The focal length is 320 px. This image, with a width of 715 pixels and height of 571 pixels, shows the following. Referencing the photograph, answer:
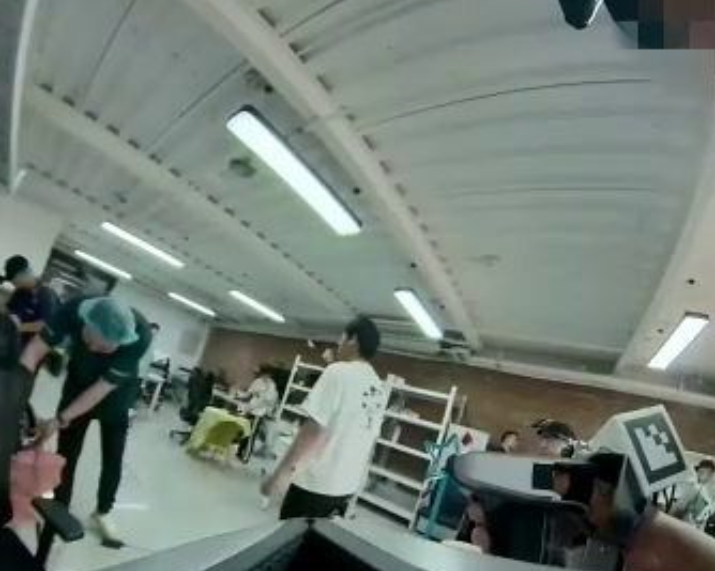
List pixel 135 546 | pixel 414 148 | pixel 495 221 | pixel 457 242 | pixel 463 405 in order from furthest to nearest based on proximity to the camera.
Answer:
pixel 463 405, pixel 457 242, pixel 495 221, pixel 414 148, pixel 135 546

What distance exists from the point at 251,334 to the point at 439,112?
4.330 meters

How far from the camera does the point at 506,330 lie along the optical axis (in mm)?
4211

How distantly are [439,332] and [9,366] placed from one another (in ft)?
12.655

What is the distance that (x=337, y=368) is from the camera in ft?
4.728

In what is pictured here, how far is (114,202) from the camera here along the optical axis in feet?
12.354

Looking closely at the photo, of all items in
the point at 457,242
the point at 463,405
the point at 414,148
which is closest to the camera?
the point at 414,148

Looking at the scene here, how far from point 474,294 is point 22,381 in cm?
382.7

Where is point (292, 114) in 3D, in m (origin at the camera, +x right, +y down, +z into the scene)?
(-0.405, -1.172, 2.115)

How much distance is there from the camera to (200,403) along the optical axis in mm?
4056

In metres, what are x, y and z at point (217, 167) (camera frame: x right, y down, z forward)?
(-1.245, -1.131, 2.815)

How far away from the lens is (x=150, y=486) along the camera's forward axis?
204.1 centimetres

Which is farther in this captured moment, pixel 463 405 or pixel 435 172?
pixel 463 405

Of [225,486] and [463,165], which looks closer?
[463,165]

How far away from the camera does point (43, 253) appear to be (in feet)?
12.981

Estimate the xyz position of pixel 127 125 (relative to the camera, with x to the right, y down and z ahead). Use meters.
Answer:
(-1.946, -1.539, 2.402)

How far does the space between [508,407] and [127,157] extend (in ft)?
17.419

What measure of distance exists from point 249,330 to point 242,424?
1871 mm

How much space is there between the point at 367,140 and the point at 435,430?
367.3 cm

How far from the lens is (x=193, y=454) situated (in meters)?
3.372

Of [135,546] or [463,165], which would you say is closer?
[135,546]

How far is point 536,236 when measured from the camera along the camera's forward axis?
2.493 metres

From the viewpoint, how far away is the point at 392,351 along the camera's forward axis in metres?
5.225
